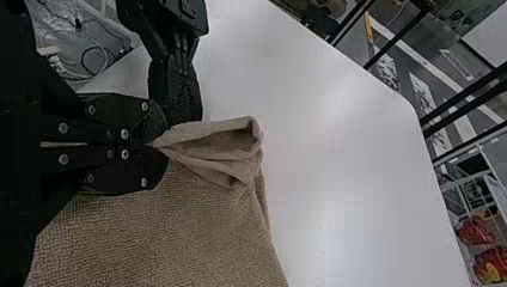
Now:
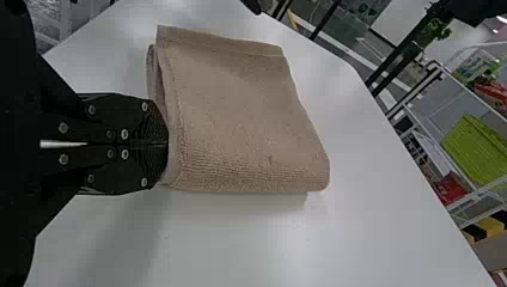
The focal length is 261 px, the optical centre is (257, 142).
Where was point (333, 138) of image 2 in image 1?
[351, 213]
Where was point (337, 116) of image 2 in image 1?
[368, 181]
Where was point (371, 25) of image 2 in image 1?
[463, 36]
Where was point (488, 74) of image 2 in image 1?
out of view
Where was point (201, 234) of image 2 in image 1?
out of view
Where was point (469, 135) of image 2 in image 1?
out of view
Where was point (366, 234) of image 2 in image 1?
out of view
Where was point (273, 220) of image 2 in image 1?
out of view
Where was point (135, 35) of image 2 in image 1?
hidden
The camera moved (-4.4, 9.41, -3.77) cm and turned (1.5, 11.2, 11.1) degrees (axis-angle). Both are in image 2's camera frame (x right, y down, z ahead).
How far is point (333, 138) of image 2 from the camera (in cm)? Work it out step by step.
Match in image 1: (351, 213)
Lens distortion: small
Corrected for the turn = (351, 213) rotated by (-1.5, -11.2, -11.1) degrees = (309, 203)
Shift in y = 203 - 138 = 65 px
Pixels from centre = 203 - 142 = 61 px
Depth = (focal length * move down - pixels from centre * move ahead) / shift = (261 * 9.41 - 61 * (-3.77)) / 65 = (2456.01 - (-229.97)) / 65 = 2685.98 / 65 = 41.3 cm
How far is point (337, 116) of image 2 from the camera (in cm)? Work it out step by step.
Match in image 1: (368, 181)
Lens distortion: small
Corrected for the turn = (368, 181) rotated by (-1.5, -11.2, -11.1) degrees = (318, 169)
Shift in y = 169 - 116 = 53 px
Pixels from centre = 169 - 142 = 27 px
Depth = (focal length * move down - pixels from centre * move ahead) / shift = (261 * 9.41 - 27 * (-3.77)) / 53 = (2456.01 - (-101.79)) / 53 = 2557.8 / 53 = 48.3 cm
